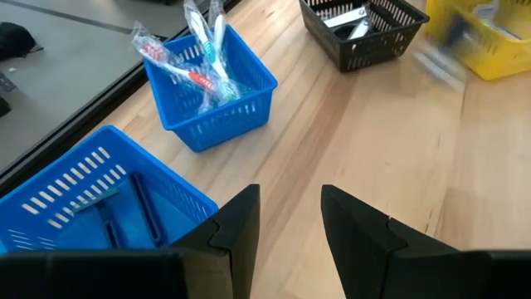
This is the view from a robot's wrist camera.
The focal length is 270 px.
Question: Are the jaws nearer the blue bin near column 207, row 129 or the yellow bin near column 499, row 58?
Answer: The nearer one: the blue bin.

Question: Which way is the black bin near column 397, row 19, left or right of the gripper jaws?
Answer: For the black bin near column 397, row 19, it's right.

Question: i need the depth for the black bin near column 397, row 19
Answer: That's 34.3 centimeters.

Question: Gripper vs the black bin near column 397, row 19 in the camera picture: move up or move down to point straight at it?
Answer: I'd say up.

